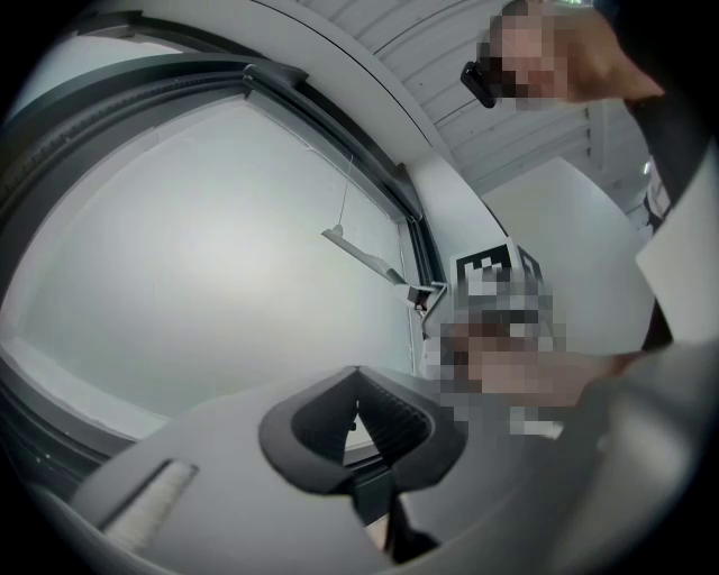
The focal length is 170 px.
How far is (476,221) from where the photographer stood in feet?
1.76

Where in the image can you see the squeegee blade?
[363, 255]

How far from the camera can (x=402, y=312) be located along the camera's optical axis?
1.570ft

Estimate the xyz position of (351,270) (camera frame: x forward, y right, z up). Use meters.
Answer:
(0.374, -0.020, 0.040)

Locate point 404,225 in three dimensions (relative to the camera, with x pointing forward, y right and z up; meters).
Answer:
(0.681, 0.189, 0.266)

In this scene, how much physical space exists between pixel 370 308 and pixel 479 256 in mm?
265

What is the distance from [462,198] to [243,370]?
87.9cm

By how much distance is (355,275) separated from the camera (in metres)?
0.38

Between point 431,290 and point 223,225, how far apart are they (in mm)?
295

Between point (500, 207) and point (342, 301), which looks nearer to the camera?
point (342, 301)

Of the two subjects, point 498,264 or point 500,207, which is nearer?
point 498,264

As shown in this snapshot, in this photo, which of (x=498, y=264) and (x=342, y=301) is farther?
(x=342, y=301)

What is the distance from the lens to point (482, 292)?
12.4 cm

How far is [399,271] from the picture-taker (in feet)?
1.84

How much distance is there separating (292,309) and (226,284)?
0.10m

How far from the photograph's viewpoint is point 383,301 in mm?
423

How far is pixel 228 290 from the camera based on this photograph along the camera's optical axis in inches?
7.09

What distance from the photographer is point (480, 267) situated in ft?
0.43
